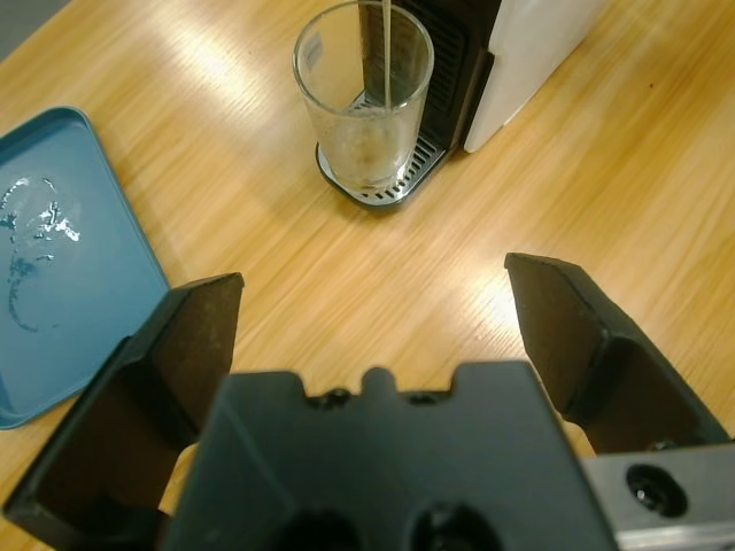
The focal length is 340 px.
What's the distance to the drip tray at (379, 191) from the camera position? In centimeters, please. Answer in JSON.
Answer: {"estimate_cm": 24.8}
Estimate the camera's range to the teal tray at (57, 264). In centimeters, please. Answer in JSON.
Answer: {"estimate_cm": 27.0}
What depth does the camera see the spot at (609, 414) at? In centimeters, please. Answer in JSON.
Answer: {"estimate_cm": 7.7}
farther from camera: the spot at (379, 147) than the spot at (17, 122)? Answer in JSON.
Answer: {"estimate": false}
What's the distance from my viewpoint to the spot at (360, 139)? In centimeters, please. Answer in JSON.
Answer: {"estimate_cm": 18.9}
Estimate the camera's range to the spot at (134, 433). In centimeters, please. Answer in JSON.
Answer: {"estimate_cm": 7.2}
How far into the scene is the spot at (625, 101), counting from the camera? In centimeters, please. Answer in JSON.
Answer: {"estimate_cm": 28.9}
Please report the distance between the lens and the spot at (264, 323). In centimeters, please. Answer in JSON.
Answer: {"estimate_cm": 25.8}
